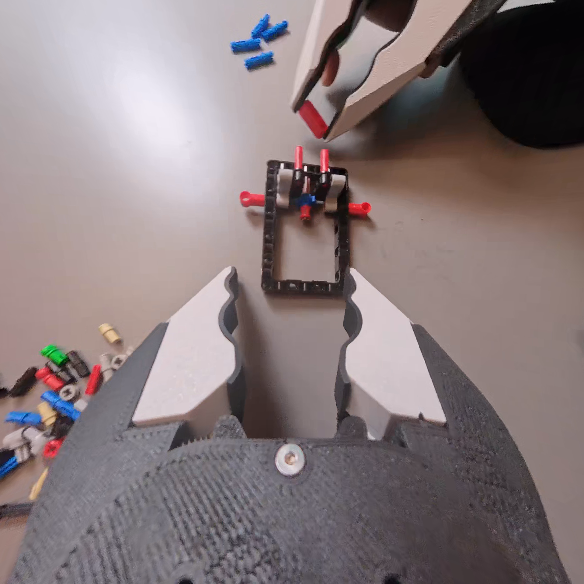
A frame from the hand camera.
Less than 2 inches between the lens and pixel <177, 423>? No.
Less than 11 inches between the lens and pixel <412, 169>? Yes.
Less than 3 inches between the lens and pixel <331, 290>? No.
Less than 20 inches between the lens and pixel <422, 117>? Yes.
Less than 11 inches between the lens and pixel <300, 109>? Yes.
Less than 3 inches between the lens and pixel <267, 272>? No.
